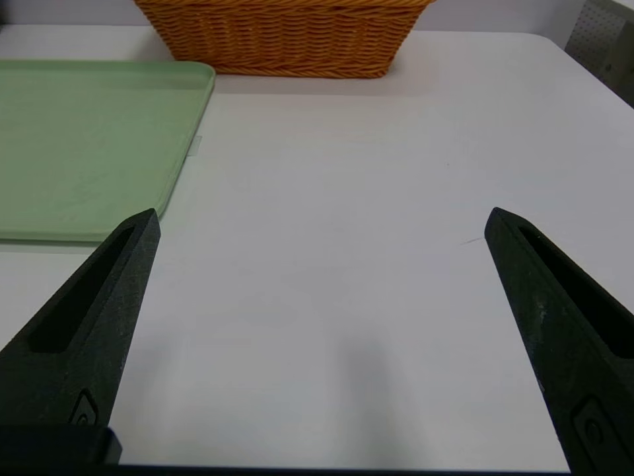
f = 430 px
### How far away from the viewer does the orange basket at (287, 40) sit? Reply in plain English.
It's roughly 16.2 inches from the lens.

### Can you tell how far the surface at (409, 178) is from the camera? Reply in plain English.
The depth is 12.7 inches.

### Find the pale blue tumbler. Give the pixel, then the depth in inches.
There isn't a pale blue tumbler in this view.

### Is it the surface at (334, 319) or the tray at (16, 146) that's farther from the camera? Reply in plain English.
I'd go with the tray at (16, 146).

